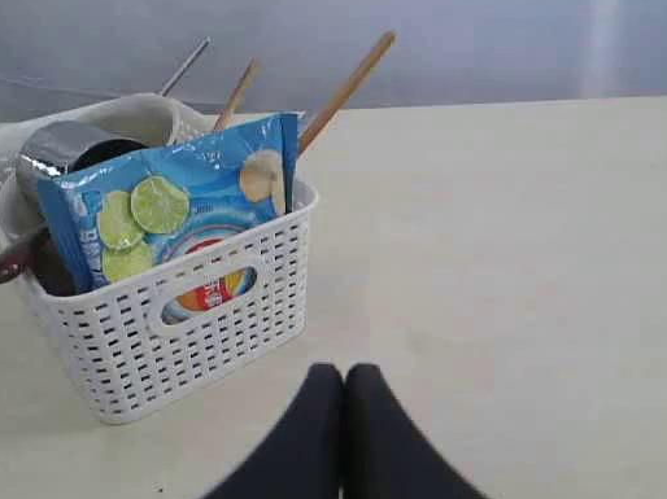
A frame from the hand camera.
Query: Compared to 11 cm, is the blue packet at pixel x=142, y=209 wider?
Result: nope
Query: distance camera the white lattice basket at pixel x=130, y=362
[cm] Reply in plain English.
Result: The white lattice basket at pixel x=130, y=362 appears at a camera distance of 31.0 cm.
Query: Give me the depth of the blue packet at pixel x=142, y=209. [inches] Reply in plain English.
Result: The blue packet at pixel x=142, y=209 lies at roughly 11.6 in from the camera.
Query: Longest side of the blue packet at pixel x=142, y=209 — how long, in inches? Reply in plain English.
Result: The actual length of the blue packet at pixel x=142, y=209 is close to 4.8 in.
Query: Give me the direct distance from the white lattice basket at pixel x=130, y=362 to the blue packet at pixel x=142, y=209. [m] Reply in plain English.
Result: From the white lattice basket at pixel x=130, y=362 to the blue packet at pixel x=142, y=209 it is 0.075 m.
